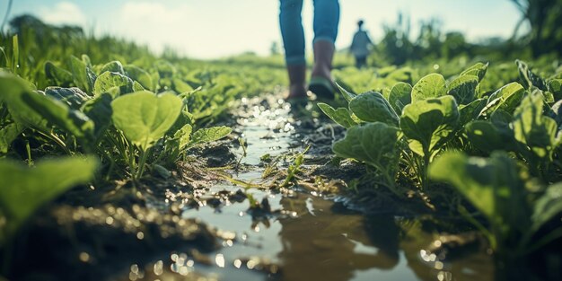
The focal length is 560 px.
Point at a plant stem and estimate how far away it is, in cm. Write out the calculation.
Position in the image: (425, 170)
Edges: (424, 189), (426, 151)
Span in the image = √((426 − 424)² + (189 − 151)²) = 38 px
Physical span ≈ 6.9 cm
Depth = focal length × physical span ÷ span in the image = 560 × 6.9 ÷ 38 = 101.7 cm
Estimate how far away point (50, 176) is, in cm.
63.1
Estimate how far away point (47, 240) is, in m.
0.703
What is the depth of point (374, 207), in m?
0.964
